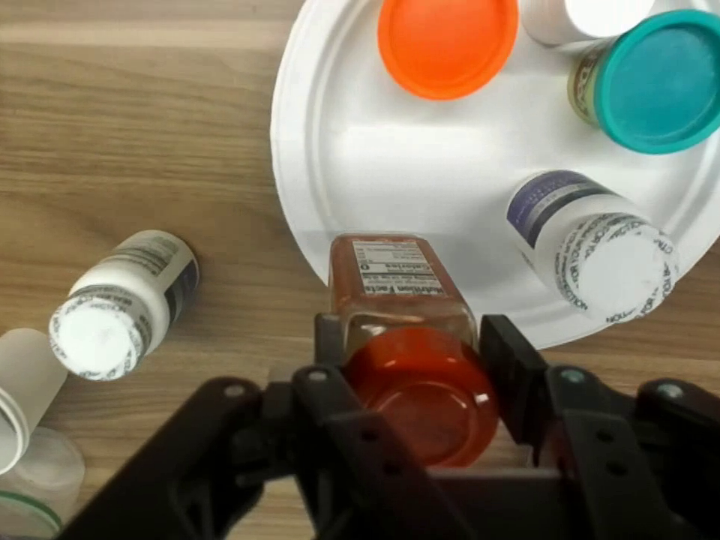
In the photo, the plate at [398, 163] appears, relative to the bottle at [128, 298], more to the right.
In image terms, the vertical direction the bottle must move to reach the plate at [398, 163] is up.
